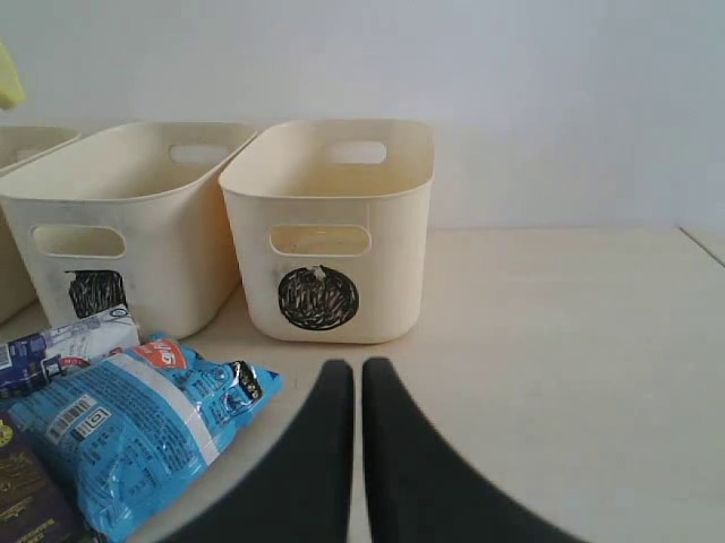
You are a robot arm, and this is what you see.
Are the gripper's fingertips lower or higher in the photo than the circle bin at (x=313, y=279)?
lower
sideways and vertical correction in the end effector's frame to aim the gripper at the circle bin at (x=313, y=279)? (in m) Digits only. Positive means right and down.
-0.035, 0.110
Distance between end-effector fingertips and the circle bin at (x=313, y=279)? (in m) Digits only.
0.334
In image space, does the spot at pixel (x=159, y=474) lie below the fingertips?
yes
